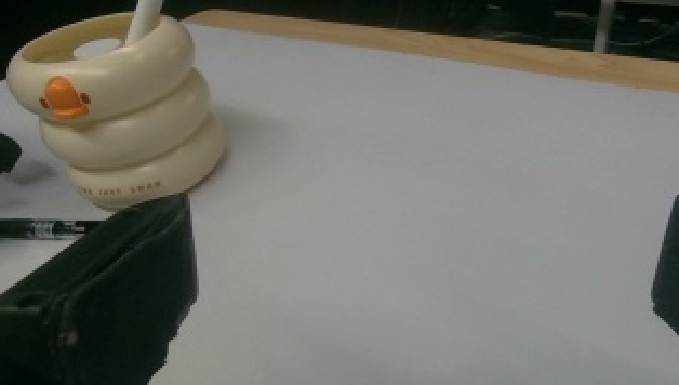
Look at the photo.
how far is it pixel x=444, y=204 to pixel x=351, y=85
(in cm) 17.5 cm
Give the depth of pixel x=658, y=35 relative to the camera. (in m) 1.636 m
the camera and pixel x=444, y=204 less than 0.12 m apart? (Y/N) N
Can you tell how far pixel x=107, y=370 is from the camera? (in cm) 6.6 cm
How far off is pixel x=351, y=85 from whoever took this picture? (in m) 0.404 m
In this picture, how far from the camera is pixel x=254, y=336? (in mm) 222 mm
